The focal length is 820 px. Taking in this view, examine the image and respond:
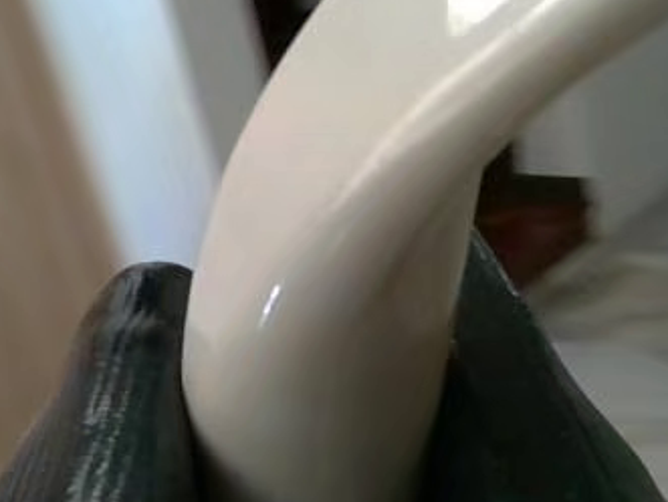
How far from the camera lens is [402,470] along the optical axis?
6.5cm

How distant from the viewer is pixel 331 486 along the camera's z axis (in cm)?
6.4

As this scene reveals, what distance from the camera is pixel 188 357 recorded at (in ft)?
0.22

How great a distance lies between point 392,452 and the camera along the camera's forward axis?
6.4 cm

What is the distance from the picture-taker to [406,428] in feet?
0.21

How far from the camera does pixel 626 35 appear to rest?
87 millimetres
